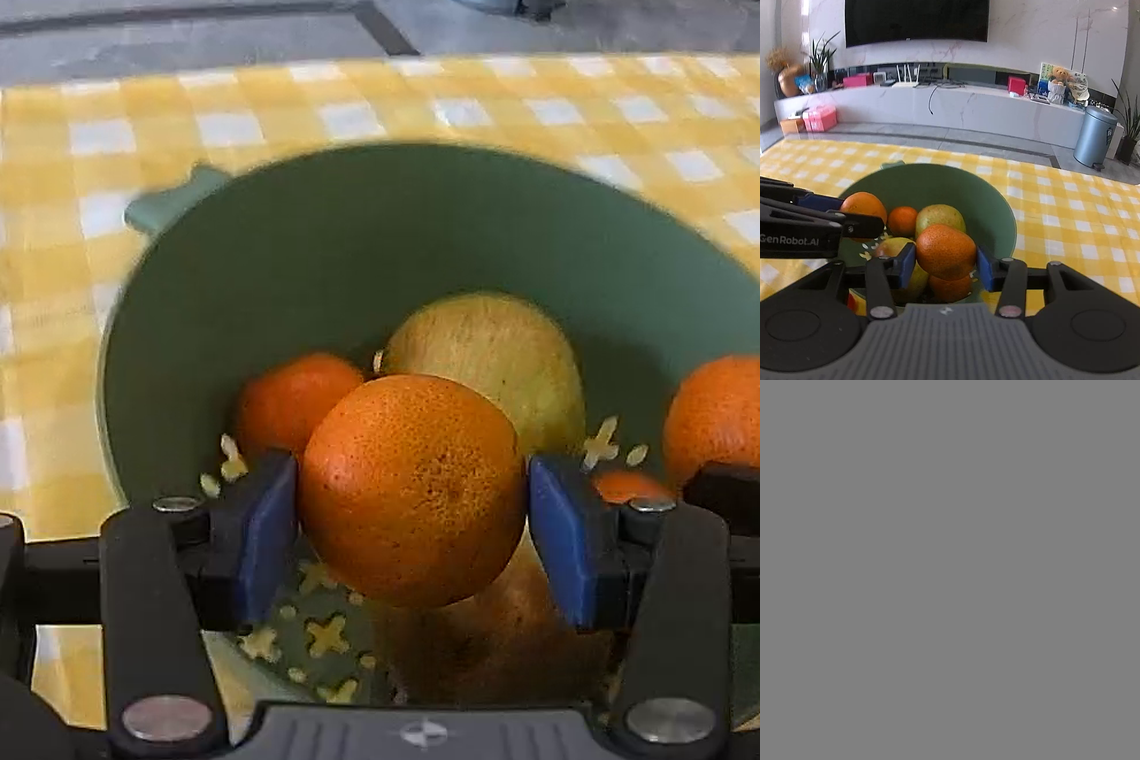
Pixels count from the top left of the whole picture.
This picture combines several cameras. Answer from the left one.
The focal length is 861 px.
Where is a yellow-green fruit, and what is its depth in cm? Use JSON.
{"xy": [495, 355], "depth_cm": 23.7}
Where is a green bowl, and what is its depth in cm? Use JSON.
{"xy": [327, 210], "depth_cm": 26.2}
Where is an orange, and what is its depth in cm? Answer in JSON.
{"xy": [414, 476], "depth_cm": 13.3}
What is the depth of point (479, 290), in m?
0.292
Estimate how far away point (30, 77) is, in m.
1.152
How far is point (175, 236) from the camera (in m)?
0.219
